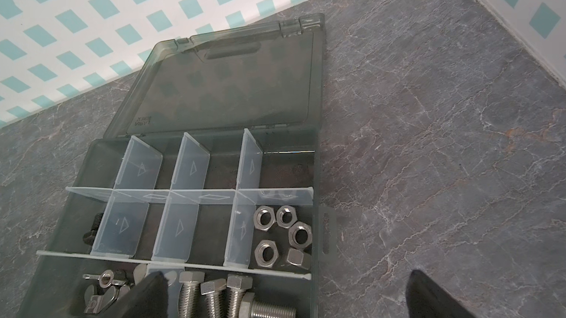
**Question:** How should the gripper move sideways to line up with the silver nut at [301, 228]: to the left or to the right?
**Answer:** right

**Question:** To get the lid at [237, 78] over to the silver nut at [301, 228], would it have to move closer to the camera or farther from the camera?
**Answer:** closer

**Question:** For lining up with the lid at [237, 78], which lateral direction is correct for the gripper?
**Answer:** left

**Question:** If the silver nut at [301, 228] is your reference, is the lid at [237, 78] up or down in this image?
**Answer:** up

